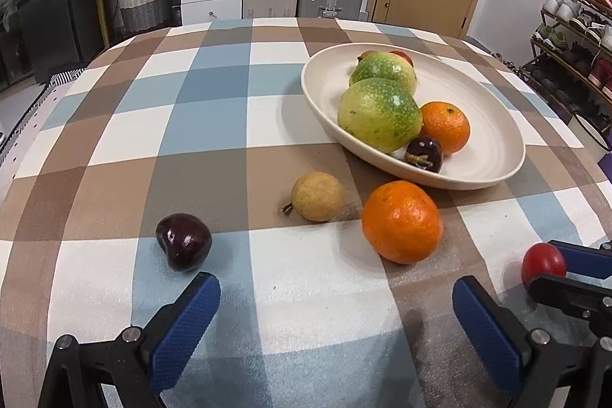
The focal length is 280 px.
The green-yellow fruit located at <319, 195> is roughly 31 millimetres across.
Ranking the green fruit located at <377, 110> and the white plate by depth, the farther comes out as the white plate.
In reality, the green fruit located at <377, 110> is 60 millimetres wide.
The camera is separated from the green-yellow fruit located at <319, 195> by 161 millimetres.
